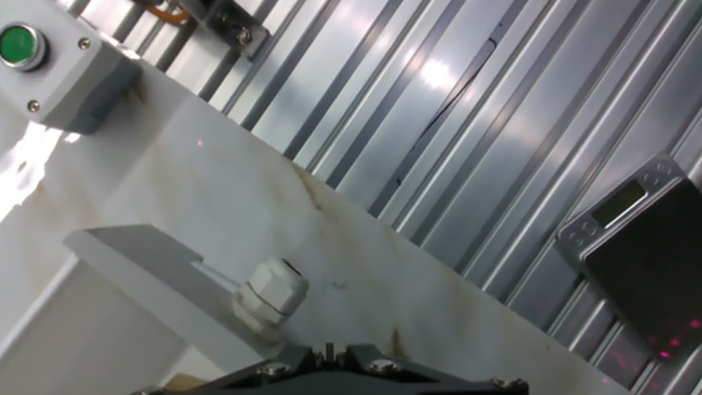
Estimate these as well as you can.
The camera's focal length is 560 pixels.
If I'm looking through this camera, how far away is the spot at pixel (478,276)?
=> roughly 0.435 metres
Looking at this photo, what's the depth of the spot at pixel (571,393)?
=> roughly 0.433 metres
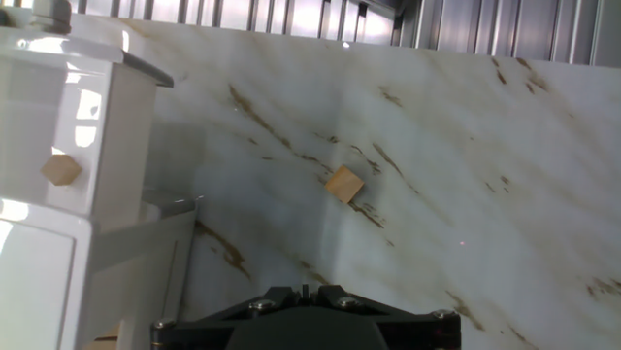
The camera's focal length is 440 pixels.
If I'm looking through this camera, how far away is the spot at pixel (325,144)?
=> roughly 0.473 metres
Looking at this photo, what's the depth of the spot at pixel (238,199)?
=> roughly 0.482 metres
